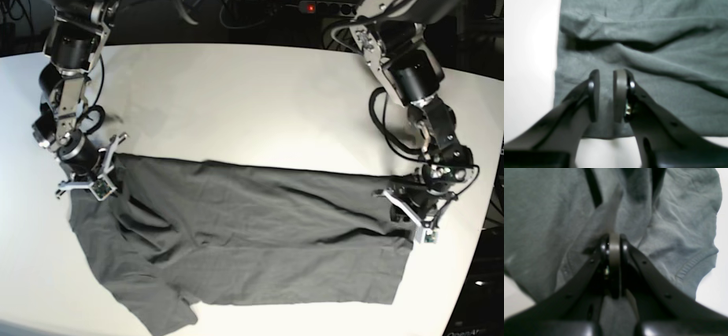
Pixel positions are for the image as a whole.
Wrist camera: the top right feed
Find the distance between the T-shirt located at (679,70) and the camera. 16.4 cm
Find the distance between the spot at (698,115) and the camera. 15.7 cm
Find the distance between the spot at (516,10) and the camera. 17.5 cm
